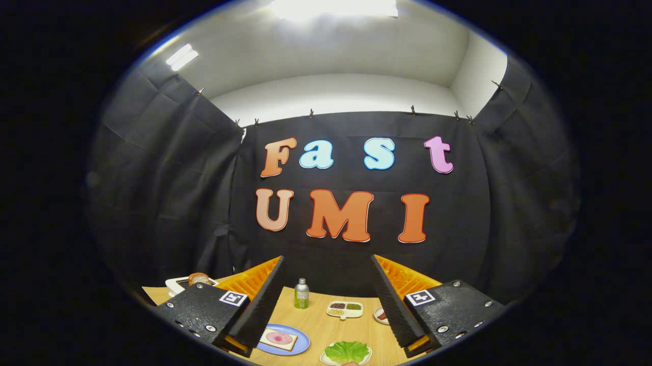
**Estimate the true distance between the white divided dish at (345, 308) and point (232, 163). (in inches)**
around 58.9 inches

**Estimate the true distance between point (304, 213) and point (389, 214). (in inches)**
around 20.1 inches

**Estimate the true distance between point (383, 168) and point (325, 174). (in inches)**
around 14.4 inches

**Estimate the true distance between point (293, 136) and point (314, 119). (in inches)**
around 9.3 inches

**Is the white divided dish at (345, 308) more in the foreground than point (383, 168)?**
yes

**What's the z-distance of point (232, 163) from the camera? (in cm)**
around 131.0 centimetres

